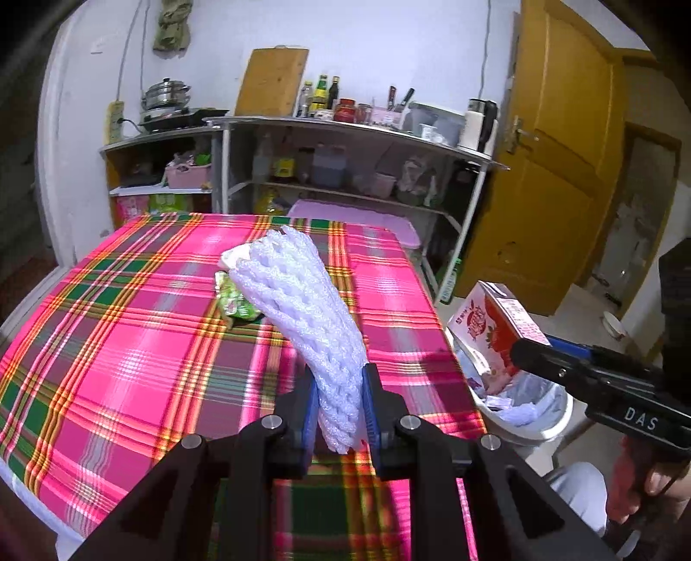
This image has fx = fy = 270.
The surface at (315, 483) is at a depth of 0.151 m.
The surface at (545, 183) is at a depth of 0.901 m.
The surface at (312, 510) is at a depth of 0.134 m.
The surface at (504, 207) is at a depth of 1.011 m.
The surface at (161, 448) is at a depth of 0.142 m.
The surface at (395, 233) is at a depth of 1.042 m.
